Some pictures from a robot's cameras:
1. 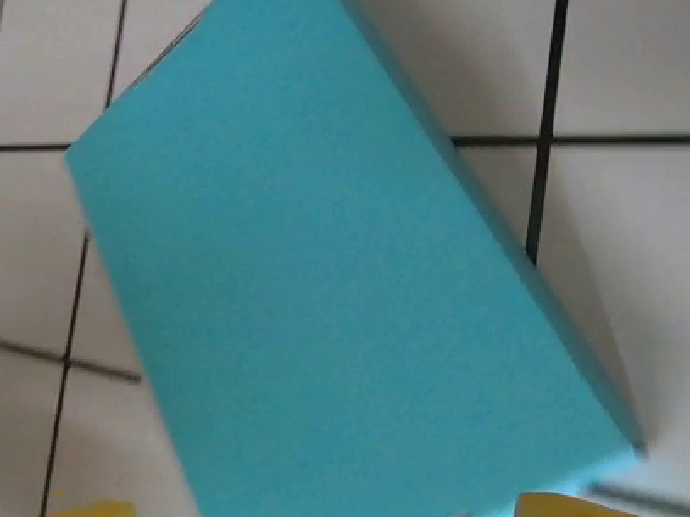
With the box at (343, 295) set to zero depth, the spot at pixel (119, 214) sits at 0.050 metres.
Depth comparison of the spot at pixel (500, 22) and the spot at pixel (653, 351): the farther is the spot at pixel (500, 22).
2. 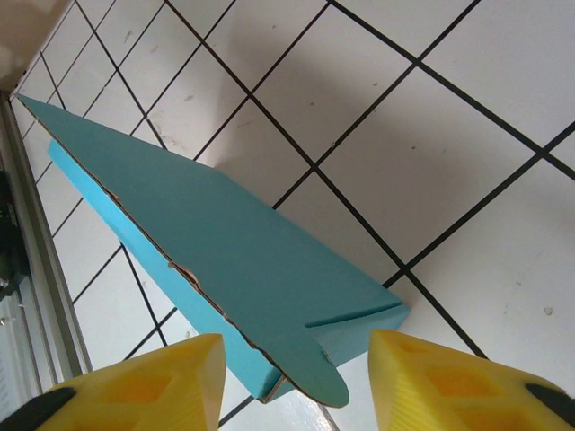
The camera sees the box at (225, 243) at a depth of 0.149 metres.
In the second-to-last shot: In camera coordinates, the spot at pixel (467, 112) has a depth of 0.224 metres.
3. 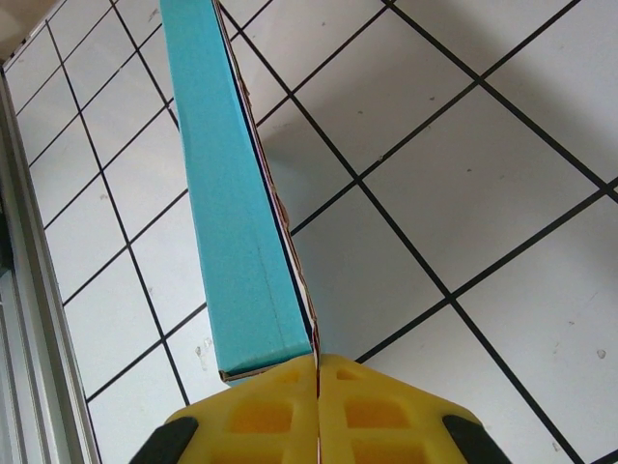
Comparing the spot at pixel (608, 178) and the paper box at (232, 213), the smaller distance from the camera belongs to the paper box at (232, 213).
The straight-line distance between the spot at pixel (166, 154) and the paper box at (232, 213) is 0.268 metres.
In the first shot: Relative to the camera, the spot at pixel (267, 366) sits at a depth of 0.211 metres.
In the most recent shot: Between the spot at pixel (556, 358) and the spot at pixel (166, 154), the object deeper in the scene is the spot at pixel (166, 154).
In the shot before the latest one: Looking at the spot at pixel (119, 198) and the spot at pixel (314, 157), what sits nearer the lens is the spot at pixel (119, 198).
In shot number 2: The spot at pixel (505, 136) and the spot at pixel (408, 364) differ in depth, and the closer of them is the spot at pixel (408, 364).
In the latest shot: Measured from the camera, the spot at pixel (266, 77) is 0.325 metres away.
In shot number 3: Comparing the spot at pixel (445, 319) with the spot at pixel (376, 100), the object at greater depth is the spot at pixel (376, 100).
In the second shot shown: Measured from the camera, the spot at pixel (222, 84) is 0.334 metres away.
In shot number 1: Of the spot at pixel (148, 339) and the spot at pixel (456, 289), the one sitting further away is the spot at pixel (148, 339).
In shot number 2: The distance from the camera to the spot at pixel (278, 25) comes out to 0.312 metres.
